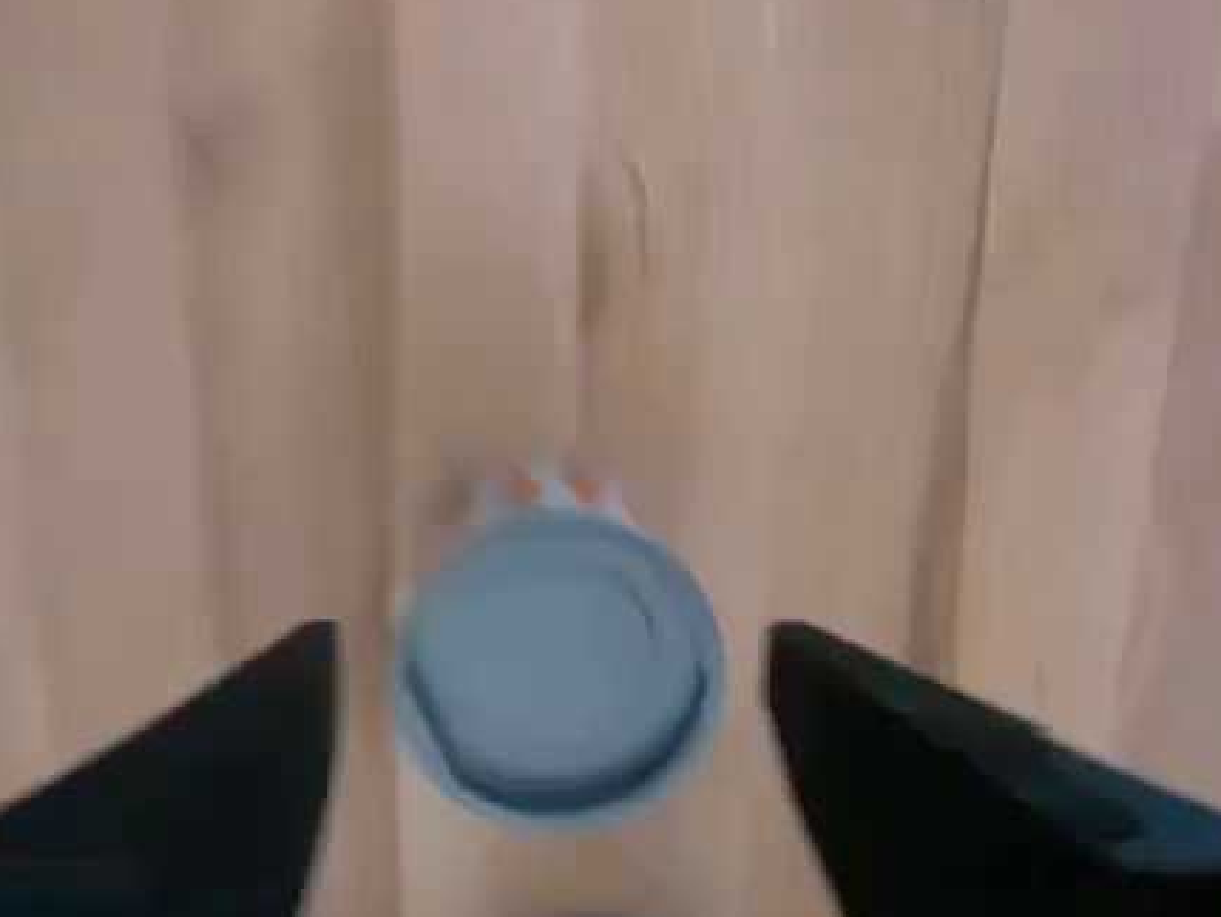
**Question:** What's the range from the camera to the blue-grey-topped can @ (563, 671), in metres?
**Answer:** 0.180 metres

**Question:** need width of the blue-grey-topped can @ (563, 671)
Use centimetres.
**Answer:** 6.3 centimetres

